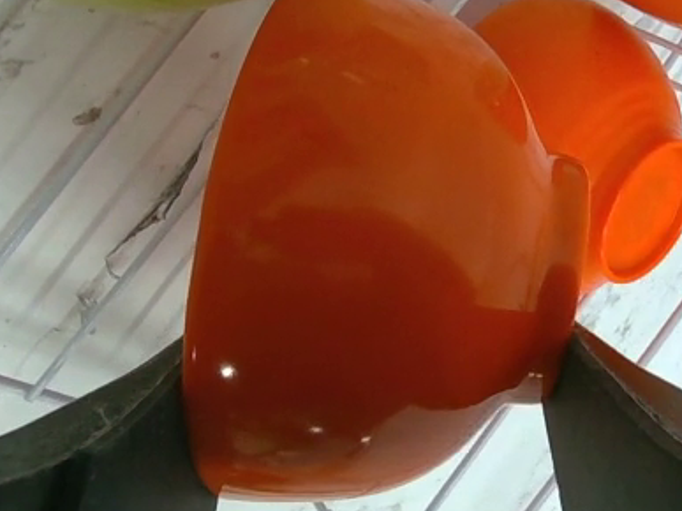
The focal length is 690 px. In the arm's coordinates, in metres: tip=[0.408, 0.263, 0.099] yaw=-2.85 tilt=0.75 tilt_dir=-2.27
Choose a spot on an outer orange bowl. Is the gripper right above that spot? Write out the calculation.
Outer orange bowl: pixel (385, 293)
Where the gripper would land: (386, 325)
Error right in the picture ≈ -0.023 m
Error up in the picture ≈ 0.033 m
Picture right, in the arm's axes = (cos(yaw), sin(yaw)) = (cos(-2.85), sin(-2.85)) = (-0.958, -0.287)
Picture up, in the arm's axes = (-sin(yaw), cos(yaw)) = (0.287, -0.958)
Move = error right × picture right + error up × picture up = -0.023 × (-0.958, -0.287) + 0.033 × (0.287, -0.958) = (0.032, -0.025) m
Target = tip + move = (0.408, 0.263) + (0.032, -0.025) = (0.440, 0.238) m
Distance to move = √(0.032² + (-0.025)²) = 0.041 m
Lined up (within 0.02 m)? 0.041 ≥ 0.02, so no
